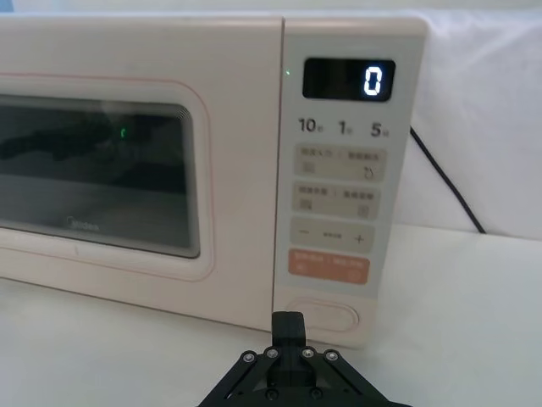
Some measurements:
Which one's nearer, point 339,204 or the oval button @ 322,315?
point 339,204

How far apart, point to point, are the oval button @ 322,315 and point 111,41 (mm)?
about 251 millimeters

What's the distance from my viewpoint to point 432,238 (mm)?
about 491 millimeters

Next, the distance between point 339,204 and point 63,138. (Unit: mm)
about 225 millimeters

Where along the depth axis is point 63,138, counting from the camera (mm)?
about 268 millimeters

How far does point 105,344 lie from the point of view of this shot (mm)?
about 288 millimeters

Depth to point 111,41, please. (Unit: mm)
about 222 millimeters

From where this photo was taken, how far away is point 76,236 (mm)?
about 308 millimeters

